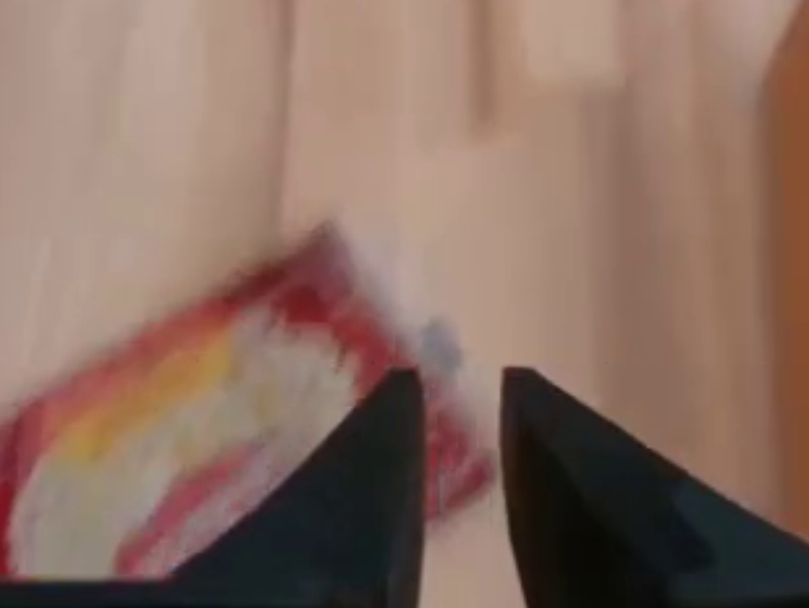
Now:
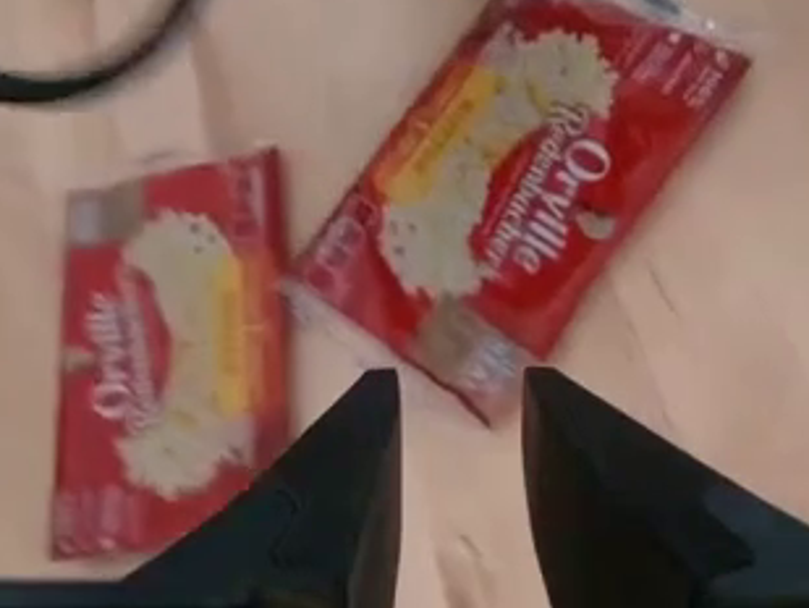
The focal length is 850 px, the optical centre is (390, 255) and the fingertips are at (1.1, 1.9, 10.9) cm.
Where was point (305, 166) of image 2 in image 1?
out of view
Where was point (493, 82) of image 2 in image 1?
[229, 365]
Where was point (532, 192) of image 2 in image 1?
[216, 512]
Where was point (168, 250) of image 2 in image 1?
out of view
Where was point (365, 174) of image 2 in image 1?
[37, 404]
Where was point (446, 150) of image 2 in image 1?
[142, 420]
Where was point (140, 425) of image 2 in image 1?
out of view
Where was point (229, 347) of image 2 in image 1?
out of view
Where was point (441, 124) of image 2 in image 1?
[150, 387]
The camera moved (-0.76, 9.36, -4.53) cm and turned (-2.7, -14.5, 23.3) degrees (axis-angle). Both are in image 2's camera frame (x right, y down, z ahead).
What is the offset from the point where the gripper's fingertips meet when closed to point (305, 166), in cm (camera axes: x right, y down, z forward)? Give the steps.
In image 1: out of view, so can't triangulate
Depth by eye ≈ 35.9 cm
Right of the camera = (x - centre x) × depth / focal length = (305 - 390) × 35.9 / 850 = -3.6 cm
Down from the camera = (y - centre y) × depth / focal length = (166 - 255) × 35.9 / 850 = -3.8 cm
Offset = (right, down, depth) - fingertips = (-3.6, -3.8, 35.9) - (1.1, 1.9, 10.9) = (-4.7, -5.7, 25.0) cm
If I closed now, would that point be between the fingertips? no
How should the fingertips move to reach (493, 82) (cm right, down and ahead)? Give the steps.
In image 1: (229, 365)
Lens distortion: small
Corrected for the turn = (229, 365) rotated by (2.7, 14.5, -23.3) degrees = (488, 335)
Parallax in y = 335 - 82 = 253 px
Pixels from centre = 335 - 255 = 80 px
Depth = (focal length × move down - pixels from centre × move ahead) / parallax = (850 × 9.36 - 80 × (-4.53)) / 253 = (7956 - (-362.4)) / 253 = 8318.4 / 253 = 32.9 cm
Right of the camera = (x - centre x) × depth / focal length = (493 - 390) × 32.9 / 850 = 4.0 cm
Down from the camera = (y - centre y) × depth / focal length = (82 - 255) × 32.9 / 850 = -6.7 cm
Offset = (right, down, depth) - fingertips = (4.0, -6.7, 32.9) - (1.1, 1.9, 10.9) = (2.9, -8.6, 22.0) cm
If I closed now, would that point be between the fingertips? no
